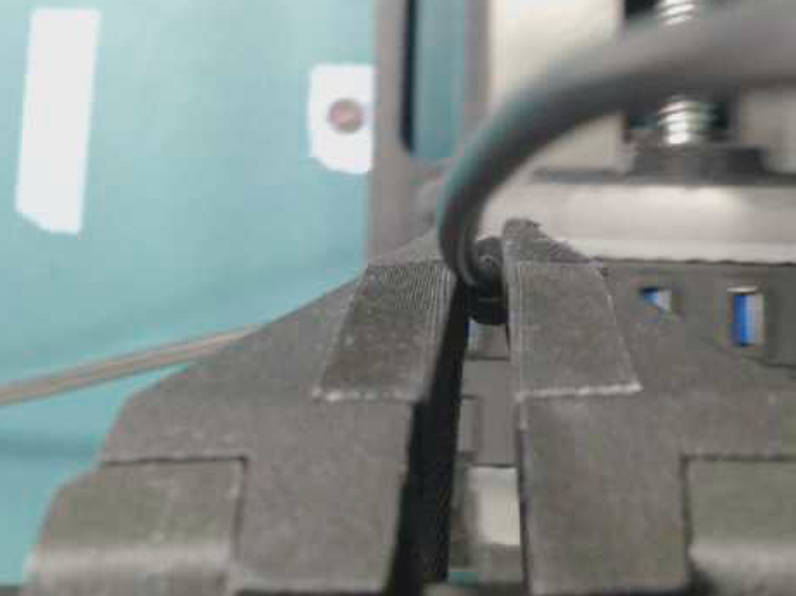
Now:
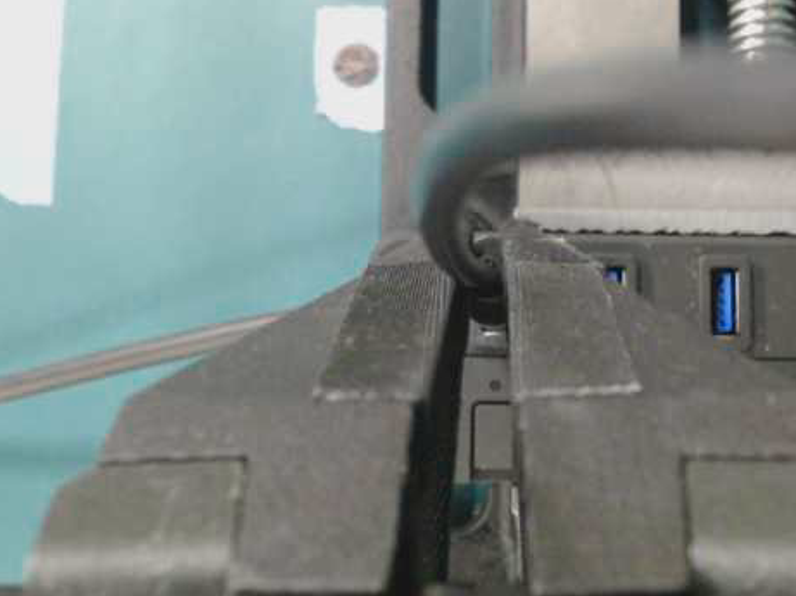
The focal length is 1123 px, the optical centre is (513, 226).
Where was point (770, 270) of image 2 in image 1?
[689, 290]
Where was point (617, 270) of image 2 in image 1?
hidden
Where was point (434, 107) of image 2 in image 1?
[412, 153]
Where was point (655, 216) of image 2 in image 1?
[592, 245]
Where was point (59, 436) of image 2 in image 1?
[79, 434]
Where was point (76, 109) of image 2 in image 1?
[102, 151]
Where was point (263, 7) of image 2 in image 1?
[266, 66]
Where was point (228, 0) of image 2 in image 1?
[236, 59]
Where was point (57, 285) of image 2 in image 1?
[81, 303]
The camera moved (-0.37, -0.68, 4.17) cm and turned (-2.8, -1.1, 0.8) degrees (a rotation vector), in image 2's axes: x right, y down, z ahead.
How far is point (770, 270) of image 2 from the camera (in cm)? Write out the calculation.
Match in image 1: (689, 290)
Lens distortion: small
Corrected for the turn = (689, 290) rotated by (2.8, 1.1, -0.8) degrees = (711, 233)
Parallax in x = 711 - 770 = -59 px
Pixels from centre = 711 - 513 = 198 px
Depth = (focal length × move right - pixels from centre × move ahead) / parallax = (1123 × (-0.37) - 198 × 4.17) / (-59) = (-415.51 - 825.66) / (-59) = -1241.17 / (-59) = 21.0 cm
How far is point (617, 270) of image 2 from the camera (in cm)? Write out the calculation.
Match in image 1: hidden, so can't triangulate
Depth ≈ 20.4 cm
